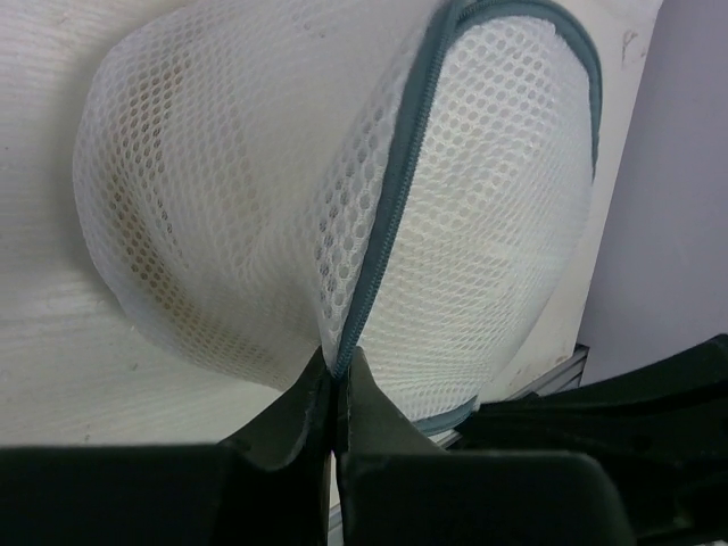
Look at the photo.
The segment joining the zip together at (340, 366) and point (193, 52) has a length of 121mm.
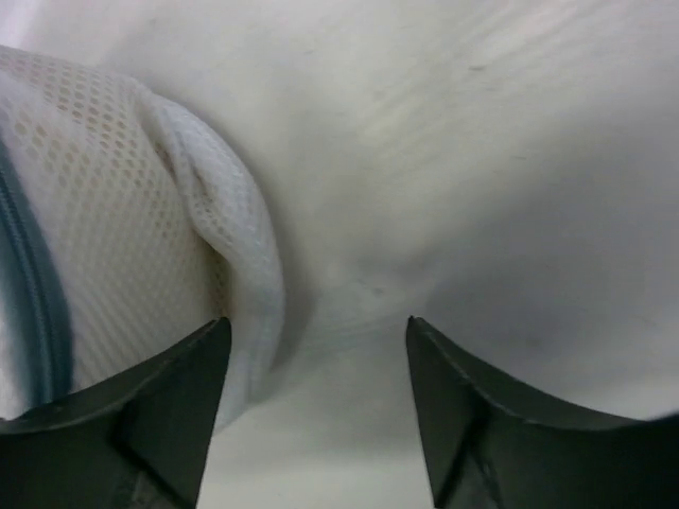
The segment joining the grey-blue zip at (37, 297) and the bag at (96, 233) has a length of 22mm.
